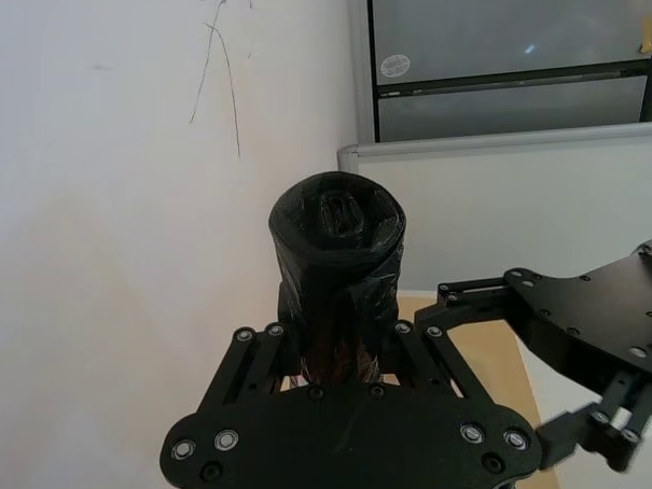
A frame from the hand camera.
Question: What's the distance from my viewpoint to the spot at pixel column 610, row 100 in millimeters?
Answer: The camera is 1266 mm from the spot at pixel column 610, row 100.

Question: The spot at pixel column 375, row 400 — depth in millimeters?
Answer: The spot at pixel column 375, row 400 sits about 121 mm away.

Question: camera to the spot at pixel column 135, row 395 distance pls
Give it in millimeters.
Answer: Somewhere near 254 mm.

